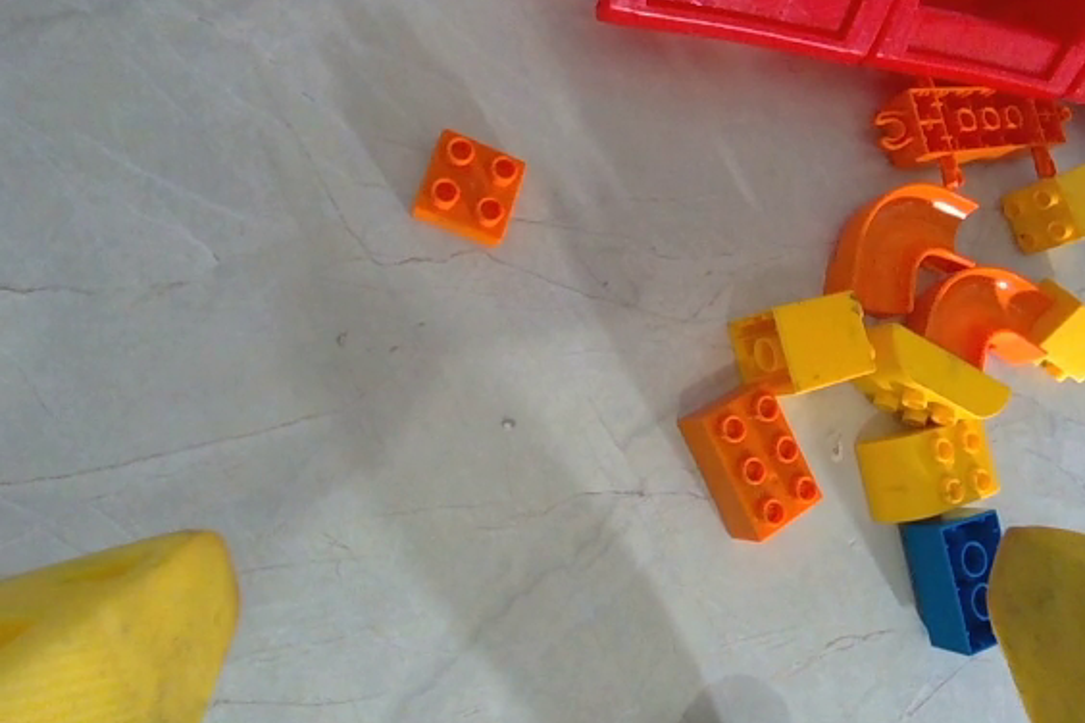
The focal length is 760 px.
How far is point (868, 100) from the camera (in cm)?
35.2
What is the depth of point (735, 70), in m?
0.326
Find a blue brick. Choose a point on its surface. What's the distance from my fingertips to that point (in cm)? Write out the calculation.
Where the fingertips would meet: pixel (610, 571), depth ≈ 9.3 cm
Blue brick: pixel (953, 575), depth ≈ 28.4 cm
Ahead = object depth − fingertip depth = 28.4 − 9.3 = 19.1 cm
Right of the fingertips ≈ 13.1 cm
Down from the fingertips ≈ 7.5 cm
Total distance = √(ahead² + right² + down²) = √(19.1² + 13.1² + 7.5²) = 24.3 cm
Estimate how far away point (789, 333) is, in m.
0.269
